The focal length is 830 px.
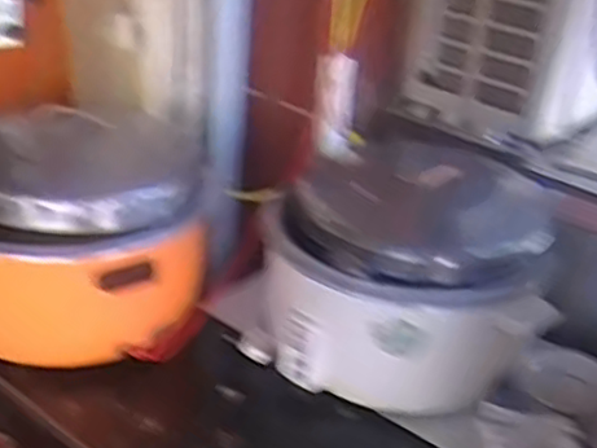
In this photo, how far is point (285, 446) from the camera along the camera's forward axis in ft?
3.98

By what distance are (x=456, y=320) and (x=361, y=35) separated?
2.210 feet

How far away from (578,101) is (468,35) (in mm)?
245

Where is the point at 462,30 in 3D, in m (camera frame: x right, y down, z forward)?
(0.313, -0.369, 1.594)

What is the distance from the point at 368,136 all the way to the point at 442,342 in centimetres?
50.6

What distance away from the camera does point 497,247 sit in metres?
1.24

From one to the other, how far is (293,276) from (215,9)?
0.64m

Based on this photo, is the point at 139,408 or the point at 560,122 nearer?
the point at 139,408

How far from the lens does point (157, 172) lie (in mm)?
1452

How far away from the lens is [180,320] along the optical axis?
4.306 feet

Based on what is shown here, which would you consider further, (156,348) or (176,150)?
(176,150)

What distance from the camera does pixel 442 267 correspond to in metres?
1.21

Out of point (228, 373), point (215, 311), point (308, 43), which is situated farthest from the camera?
point (308, 43)

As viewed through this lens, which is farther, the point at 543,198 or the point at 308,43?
the point at 308,43

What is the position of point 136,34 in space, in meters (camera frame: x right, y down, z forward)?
(-0.314, -0.368, 1.601)

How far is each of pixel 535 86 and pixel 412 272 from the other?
0.57 metres

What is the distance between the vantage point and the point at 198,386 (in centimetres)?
131.5

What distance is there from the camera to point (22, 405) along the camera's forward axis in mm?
1314

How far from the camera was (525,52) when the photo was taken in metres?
1.55

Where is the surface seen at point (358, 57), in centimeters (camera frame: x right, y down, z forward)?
(11.8, -33.0, 165.2)

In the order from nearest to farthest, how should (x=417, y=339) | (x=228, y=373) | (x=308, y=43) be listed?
(x=417, y=339) < (x=228, y=373) < (x=308, y=43)

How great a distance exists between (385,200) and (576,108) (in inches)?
20.84

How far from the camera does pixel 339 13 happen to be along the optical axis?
5.310 feet
